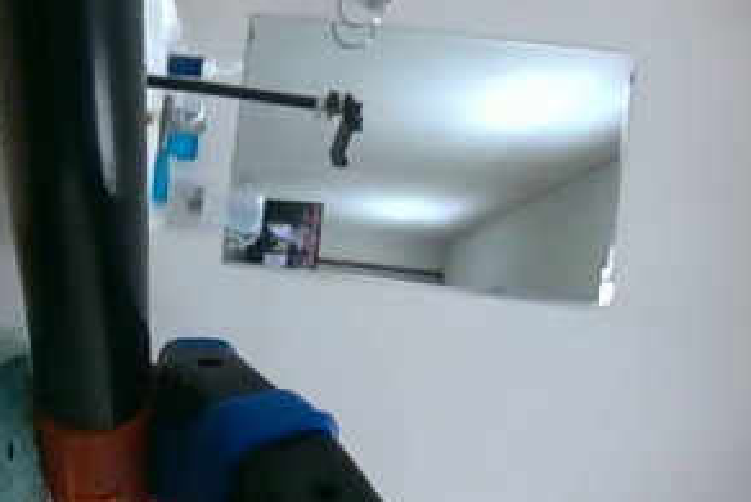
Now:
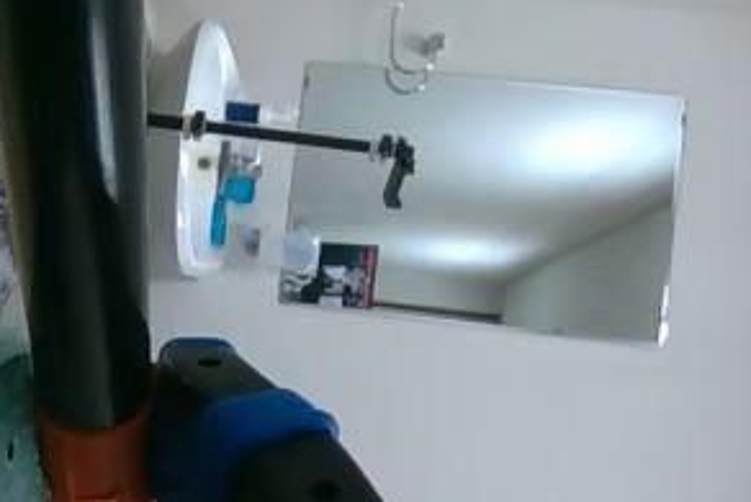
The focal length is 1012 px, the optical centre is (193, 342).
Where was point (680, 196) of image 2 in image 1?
[626, 155]
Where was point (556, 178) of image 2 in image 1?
[504, 137]
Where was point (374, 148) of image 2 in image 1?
[320, 104]
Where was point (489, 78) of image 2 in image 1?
[437, 33]
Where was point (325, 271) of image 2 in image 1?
[270, 229]
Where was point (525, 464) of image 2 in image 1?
[470, 426]
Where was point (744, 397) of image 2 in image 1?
[686, 358]
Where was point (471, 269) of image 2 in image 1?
[416, 226]
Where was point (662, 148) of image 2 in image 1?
[609, 105]
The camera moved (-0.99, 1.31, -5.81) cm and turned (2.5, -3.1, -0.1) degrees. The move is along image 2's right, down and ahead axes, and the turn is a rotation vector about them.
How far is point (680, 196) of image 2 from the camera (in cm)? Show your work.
Same point in image 1: (626, 155)
Lens distortion: small
Without the rotation = (626, 155) rotated by (-2.5, 3.1, 0.1) degrees = (689, 197)
Parallax in x = 689 - 680 = 9 px, too small to triangulate
Depth ≈ 229.4 cm
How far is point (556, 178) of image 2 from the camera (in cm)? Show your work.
Same point in image 1: (504, 137)
Lens distortion: small
Without the rotation = (504, 137) rotated by (-2.5, 3.1, 0.1) degrees = (563, 180)
Parallax in x = 563 - 556 = 7 px, too small to triangulate
Depth ≈ 234.6 cm
